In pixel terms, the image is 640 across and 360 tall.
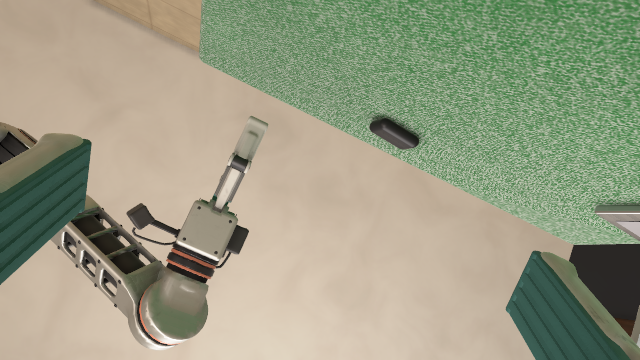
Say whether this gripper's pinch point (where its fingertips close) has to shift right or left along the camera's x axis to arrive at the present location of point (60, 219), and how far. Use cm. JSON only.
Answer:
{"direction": "left", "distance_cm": 7.2}

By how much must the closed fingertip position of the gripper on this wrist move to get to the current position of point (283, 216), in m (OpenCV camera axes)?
(-0.220, 0.207, 3.028)

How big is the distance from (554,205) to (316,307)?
2274 mm

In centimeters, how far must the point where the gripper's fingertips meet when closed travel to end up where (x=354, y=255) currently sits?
314.5

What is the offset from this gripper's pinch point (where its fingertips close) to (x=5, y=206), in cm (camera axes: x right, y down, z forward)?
(-6.9, -1.0, -5.3)

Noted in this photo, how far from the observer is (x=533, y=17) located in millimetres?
571

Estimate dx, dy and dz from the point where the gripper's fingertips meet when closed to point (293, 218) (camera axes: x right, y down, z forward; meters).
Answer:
(-0.160, 0.220, 3.041)

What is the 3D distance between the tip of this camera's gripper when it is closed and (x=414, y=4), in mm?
528

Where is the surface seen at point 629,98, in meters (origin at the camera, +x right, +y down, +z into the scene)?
(0.377, -0.099, 0.638)

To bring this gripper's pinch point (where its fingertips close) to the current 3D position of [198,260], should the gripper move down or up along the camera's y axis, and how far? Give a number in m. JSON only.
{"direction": "down", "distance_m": 0.086}

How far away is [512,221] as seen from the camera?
3.576 m

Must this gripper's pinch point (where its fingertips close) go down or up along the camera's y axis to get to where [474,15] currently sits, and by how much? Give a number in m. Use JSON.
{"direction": "up", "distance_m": 0.207}

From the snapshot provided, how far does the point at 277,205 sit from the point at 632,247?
1991 mm

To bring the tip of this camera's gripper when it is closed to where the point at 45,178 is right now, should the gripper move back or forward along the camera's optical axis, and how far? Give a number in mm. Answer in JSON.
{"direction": "back", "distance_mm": 36}

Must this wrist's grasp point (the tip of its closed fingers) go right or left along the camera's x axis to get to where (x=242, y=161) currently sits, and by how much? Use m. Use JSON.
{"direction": "left", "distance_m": 0.090}

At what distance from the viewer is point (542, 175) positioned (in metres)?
0.960

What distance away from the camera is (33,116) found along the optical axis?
2.931 m

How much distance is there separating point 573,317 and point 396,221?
128.53 inches

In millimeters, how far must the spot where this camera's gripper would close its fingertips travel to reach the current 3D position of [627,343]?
93

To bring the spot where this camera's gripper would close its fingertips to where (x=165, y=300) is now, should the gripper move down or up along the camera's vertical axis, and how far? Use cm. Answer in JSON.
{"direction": "down", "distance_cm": 13.2}
